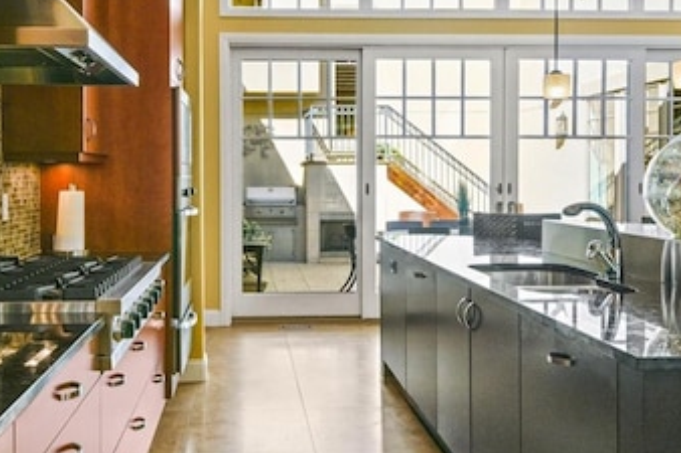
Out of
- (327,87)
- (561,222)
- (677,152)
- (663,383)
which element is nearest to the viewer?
(663,383)

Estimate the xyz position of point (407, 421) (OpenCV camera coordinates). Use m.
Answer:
(0.33, 0.99, 3.89)

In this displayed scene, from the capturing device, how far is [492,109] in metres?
6.80

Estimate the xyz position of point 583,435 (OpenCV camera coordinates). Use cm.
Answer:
(57, 50, 186)

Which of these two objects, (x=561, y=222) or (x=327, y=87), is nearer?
(x=561, y=222)

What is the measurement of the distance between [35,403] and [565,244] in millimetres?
2570

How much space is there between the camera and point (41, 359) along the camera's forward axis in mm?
1546

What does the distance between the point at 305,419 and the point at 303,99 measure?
3415 mm

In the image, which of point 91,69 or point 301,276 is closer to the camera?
point 91,69

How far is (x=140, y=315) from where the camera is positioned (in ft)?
8.56

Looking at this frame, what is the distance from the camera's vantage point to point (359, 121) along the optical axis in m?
6.67

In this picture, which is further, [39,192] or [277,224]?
[277,224]

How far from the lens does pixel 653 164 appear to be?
2.56m

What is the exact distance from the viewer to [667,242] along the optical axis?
256 cm

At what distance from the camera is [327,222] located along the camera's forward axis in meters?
6.75

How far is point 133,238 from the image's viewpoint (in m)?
3.80

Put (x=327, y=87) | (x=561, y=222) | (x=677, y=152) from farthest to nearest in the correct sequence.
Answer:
(x=327, y=87) → (x=561, y=222) → (x=677, y=152)

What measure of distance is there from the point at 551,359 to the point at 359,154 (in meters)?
4.80

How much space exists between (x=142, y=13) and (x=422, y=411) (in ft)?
8.01

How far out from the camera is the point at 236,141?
6.47 meters

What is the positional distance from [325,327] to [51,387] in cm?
491

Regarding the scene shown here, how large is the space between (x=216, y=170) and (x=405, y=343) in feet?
9.58

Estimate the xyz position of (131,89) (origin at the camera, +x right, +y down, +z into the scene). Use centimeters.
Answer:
(-107, -70, 382)
